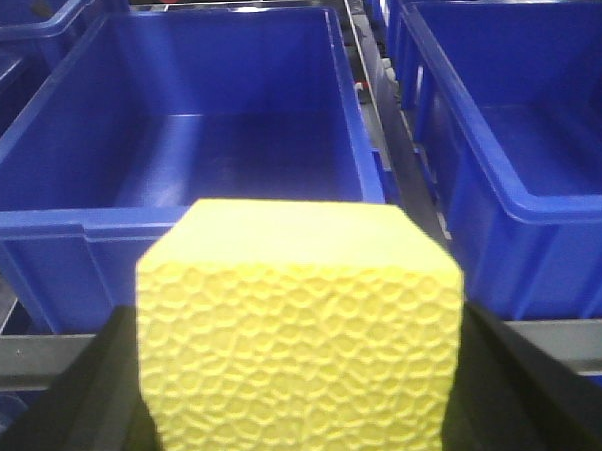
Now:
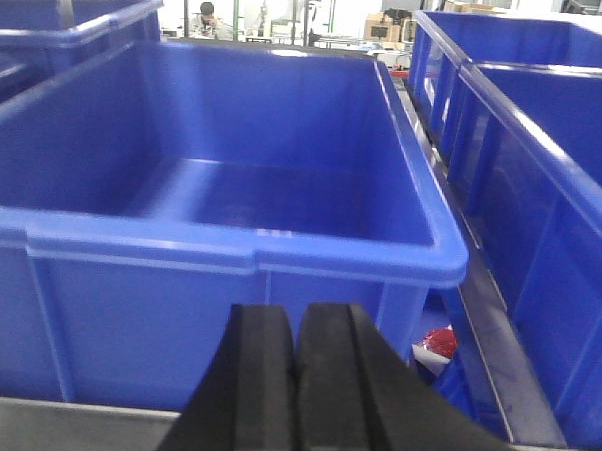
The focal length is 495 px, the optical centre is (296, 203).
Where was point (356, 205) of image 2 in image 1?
[323, 142]
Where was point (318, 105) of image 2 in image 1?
[281, 54]
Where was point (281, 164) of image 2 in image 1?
[256, 110]
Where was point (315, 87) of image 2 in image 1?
[276, 38]
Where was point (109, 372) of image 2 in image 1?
hidden
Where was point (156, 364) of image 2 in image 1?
hidden
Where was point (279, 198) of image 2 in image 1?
[257, 143]
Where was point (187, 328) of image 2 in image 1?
hidden
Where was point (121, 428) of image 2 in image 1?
hidden
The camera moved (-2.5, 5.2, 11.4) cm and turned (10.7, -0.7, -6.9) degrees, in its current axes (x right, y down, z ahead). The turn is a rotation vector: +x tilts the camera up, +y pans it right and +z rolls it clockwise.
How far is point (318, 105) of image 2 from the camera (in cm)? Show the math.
Match in image 1: (281, 54)
Lens distortion: small
Corrected for the turn = (281, 54) rotated by (-10.7, 0.7, 6.9) degrees = (299, 150)
Disparity in y = 150 - 105 = 45 px
Pixels from centre = 150 - 203 = -53 px
Depth = (focal length * move down - pixels from centre * move ahead) / disparity = (495 * 5.2 - (-53) * 11.4) / 45 = (2574 - (-604.2)) / 45 = 3178.2 / 45 = 70.6 cm
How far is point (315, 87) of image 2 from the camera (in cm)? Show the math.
Match in image 1: (276, 38)
Lens distortion: small
Corrected for the turn = (276, 38) rotated by (-10.7, 0.7, 6.9) degrees = (296, 135)
Disparity in y = 135 - 87 = 48 px
Pixels from centre = 135 - 203 = -68 px
Depth = (focal length * move down - pixels from centre * move ahead) / disparity = (495 * 5.2 - (-68) * 11.4) / 48 = (2574 - (-775.2)) / 48 = 3349.2 / 48 = 69.8 cm
